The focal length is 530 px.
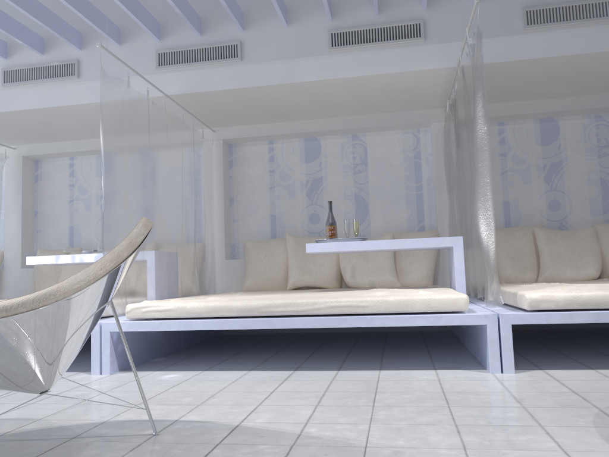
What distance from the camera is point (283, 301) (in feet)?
9.55

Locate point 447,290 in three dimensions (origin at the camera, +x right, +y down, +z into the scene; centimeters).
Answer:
(88, 38, 325)

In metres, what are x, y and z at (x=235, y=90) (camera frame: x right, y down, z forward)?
(-0.55, -1.09, 4.16)

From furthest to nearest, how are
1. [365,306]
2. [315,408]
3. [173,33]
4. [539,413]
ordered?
1. [173,33]
2. [365,306]
3. [315,408]
4. [539,413]

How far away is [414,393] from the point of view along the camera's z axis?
2.30 metres

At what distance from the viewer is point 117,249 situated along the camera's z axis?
1.66 metres

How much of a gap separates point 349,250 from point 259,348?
101 centimetres

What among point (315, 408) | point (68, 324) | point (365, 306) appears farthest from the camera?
point (365, 306)

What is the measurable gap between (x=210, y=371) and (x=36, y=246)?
11.7 feet

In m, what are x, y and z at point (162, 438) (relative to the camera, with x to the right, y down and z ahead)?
(-0.48, 0.71, 1.77)

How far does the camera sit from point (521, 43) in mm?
3764

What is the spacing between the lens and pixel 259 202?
526cm

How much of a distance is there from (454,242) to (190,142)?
7.97 ft

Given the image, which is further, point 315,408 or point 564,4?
point 564,4

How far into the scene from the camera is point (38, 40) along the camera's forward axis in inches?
173

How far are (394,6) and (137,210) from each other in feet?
7.88

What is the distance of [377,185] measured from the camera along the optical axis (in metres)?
5.06

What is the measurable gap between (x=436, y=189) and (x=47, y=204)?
13.3ft

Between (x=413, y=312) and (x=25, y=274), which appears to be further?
(x=25, y=274)

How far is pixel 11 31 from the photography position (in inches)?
160

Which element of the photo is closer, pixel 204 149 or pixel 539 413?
pixel 539 413

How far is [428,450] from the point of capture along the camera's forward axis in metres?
1.57

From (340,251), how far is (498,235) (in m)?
1.71
